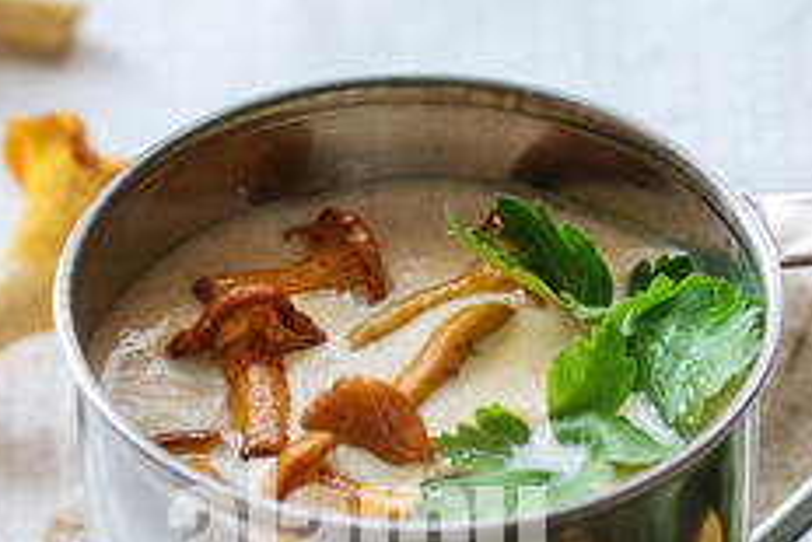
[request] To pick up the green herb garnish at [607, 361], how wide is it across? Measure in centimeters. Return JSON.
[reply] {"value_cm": 3.5}
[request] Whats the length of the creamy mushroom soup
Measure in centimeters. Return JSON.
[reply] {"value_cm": 8.0}
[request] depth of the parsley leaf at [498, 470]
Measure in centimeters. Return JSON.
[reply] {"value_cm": 39.3}
